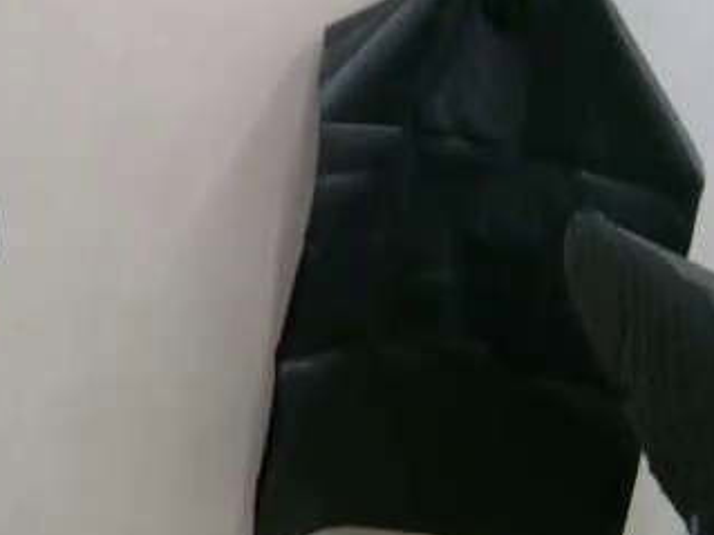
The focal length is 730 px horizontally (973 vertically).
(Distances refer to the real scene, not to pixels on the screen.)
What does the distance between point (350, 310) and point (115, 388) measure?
0.564ft

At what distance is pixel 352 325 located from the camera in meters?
0.509

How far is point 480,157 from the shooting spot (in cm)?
52.2

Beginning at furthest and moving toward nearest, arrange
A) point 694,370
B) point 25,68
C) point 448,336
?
point 448,336 → point 25,68 → point 694,370

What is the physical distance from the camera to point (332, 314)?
49.4 cm

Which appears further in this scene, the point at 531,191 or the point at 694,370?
the point at 531,191

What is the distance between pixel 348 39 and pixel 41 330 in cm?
25.5

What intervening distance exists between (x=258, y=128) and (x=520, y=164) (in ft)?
0.600

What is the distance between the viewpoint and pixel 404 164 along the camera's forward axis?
1.630ft

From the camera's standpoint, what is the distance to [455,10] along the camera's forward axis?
0.491 m

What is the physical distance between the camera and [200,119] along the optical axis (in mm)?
484

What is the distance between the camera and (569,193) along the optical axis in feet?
1.800

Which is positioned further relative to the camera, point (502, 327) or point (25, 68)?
point (502, 327)

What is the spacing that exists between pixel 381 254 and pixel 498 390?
0.426ft

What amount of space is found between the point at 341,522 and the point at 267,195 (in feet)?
0.632

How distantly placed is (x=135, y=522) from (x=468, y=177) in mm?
306

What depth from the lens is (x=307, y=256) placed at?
469mm

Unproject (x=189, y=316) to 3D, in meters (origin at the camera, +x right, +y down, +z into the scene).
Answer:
(-0.119, 0.026, 0.510)

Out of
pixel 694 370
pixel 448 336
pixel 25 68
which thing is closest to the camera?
pixel 694 370

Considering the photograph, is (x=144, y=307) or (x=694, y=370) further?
(x=144, y=307)

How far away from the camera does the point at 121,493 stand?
0.521 metres

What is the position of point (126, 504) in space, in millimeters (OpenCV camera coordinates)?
(-170, 132, 524)

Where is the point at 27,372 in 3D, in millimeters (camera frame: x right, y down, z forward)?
(-228, 56, 478)
